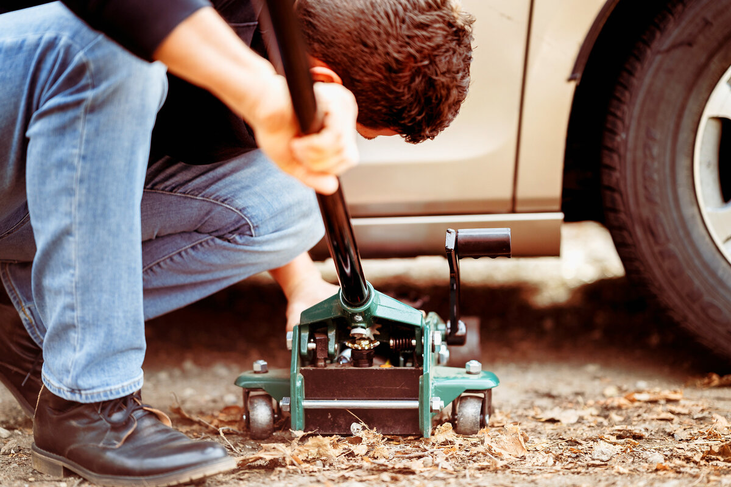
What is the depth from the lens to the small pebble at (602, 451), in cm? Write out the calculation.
Edges: (592, 451), (616, 451)
Physical size across the line of sight ≈ 2.5 cm
Apparent size = 616 - 592 = 24 px
Focal length ≈ 1620 px
Depth = focal length × physical size / apparent size = 1620 × 2.5 / 24 = 168.8 cm
